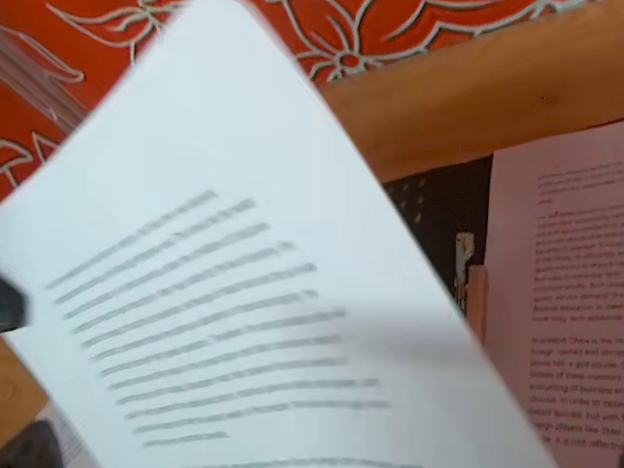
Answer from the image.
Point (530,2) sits 460 mm from the camera.
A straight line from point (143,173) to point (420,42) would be 416 mm long.
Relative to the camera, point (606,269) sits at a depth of 302 mm.
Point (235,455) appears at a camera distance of 225 mm.
